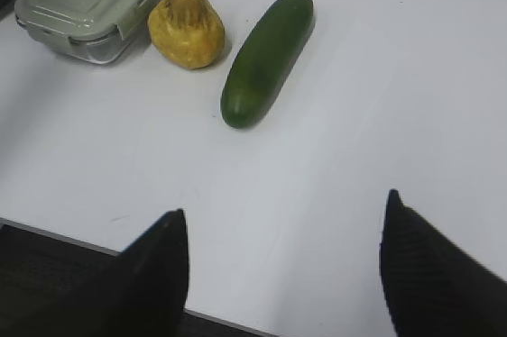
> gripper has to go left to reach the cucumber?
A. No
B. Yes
B. Yes
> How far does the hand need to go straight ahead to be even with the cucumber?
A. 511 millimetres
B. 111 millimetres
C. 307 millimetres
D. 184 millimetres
C. 307 millimetres
